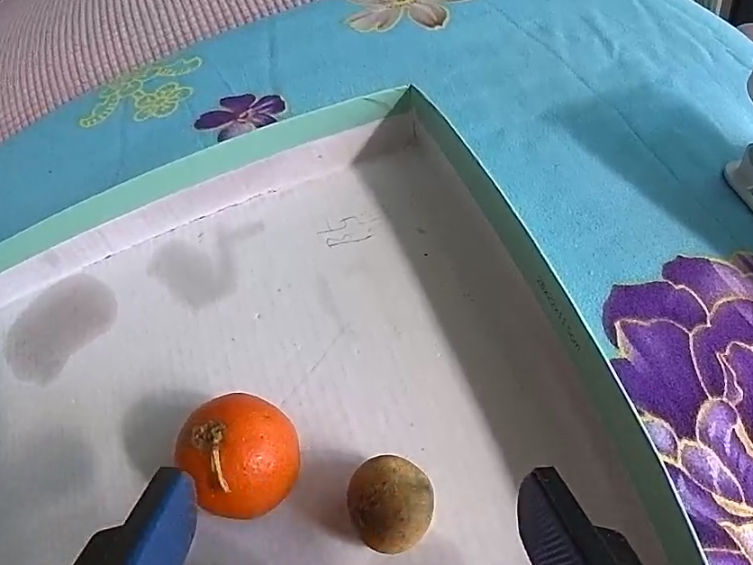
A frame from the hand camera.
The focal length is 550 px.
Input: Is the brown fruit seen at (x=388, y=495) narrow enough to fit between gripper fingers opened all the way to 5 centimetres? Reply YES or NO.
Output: YES.
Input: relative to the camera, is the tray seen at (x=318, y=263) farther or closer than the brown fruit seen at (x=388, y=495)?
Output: Farther.
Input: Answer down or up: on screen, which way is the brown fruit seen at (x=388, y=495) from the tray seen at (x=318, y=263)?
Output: Down.
